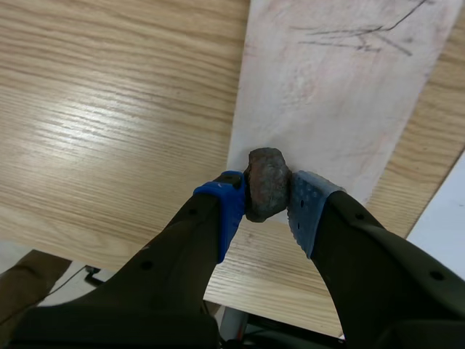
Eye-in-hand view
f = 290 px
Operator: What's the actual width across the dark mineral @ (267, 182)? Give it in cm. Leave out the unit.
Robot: 1.9
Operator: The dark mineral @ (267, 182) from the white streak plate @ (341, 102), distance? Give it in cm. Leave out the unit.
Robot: 4.6
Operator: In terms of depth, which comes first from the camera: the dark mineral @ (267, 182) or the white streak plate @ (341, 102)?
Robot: white streak plate
